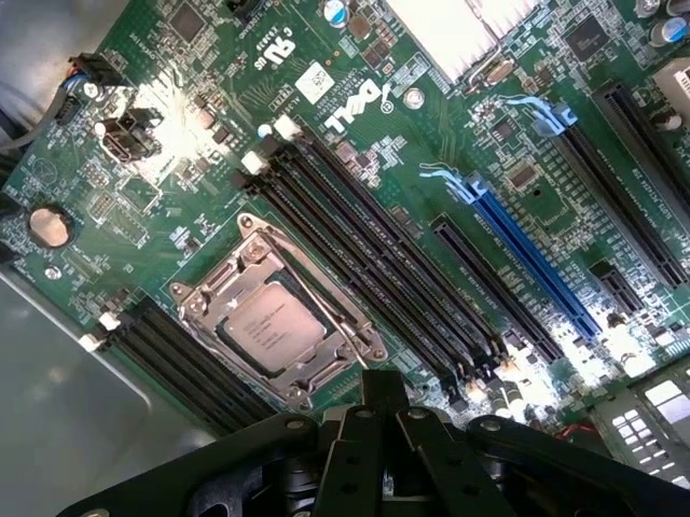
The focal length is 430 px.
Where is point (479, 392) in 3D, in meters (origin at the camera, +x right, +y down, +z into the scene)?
(0.064, 0.061, 0.200)

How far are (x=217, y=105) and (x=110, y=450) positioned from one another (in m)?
0.17

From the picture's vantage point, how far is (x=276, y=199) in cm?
19.1

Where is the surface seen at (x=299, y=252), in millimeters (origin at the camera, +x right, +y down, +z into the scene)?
(-21, -5, 202)

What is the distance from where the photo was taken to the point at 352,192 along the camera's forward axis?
0.608 feet

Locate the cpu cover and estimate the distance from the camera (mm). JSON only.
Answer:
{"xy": [211, 302], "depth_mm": 214}

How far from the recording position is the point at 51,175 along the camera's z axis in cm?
20.4

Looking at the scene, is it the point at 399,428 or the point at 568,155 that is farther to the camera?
the point at 568,155

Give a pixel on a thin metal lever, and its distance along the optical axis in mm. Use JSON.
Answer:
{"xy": [312, 289], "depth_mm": 206}

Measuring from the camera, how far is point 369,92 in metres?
0.17

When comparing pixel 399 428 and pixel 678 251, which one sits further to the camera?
pixel 678 251

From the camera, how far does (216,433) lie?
25.7 cm

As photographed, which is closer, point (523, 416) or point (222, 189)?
point (222, 189)

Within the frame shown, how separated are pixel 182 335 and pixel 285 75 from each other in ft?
0.47

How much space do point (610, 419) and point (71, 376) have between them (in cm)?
27.3

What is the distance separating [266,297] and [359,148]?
8.3cm

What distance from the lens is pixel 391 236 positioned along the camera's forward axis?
191 millimetres

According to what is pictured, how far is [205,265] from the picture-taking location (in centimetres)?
21.3

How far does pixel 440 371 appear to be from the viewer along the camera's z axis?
0.21 metres
